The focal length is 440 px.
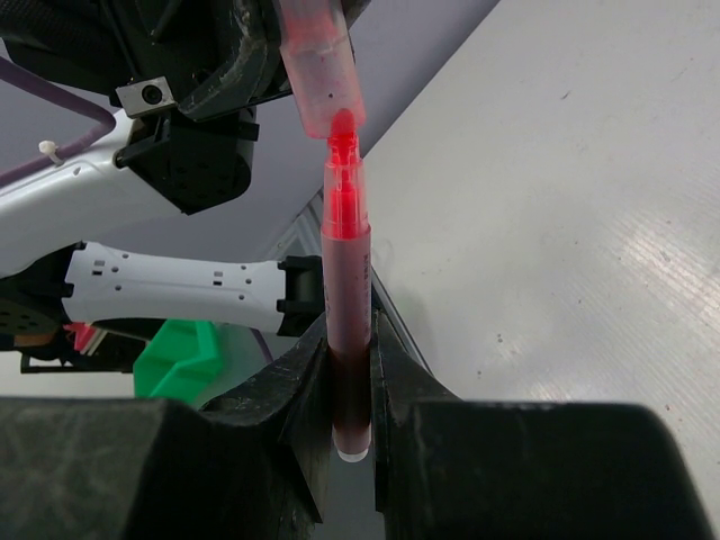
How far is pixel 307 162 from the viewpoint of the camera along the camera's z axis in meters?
0.711

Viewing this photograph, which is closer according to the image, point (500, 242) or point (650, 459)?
point (650, 459)

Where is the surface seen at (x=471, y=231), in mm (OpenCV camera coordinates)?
(120, -43, 516)

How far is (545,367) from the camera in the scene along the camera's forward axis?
405 mm

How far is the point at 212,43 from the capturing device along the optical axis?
0.131 meters

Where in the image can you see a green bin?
(180, 354)

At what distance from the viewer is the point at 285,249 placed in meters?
0.771

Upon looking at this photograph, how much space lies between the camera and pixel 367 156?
2.320ft

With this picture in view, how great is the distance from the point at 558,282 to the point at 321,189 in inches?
17.73

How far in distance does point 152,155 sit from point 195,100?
147mm

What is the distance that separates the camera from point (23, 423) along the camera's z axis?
0.034 m

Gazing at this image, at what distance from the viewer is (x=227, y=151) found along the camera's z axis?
0.814ft

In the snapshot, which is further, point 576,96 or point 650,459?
point 576,96

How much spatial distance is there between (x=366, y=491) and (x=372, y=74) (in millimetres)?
558

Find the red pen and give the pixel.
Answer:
(345,282)

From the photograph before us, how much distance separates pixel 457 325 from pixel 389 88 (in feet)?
1.292

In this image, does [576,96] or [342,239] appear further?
[576,96]

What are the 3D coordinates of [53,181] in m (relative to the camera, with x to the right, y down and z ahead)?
(-0.201, -0.055, 0.279)

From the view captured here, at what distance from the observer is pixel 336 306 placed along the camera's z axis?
0.103 meters
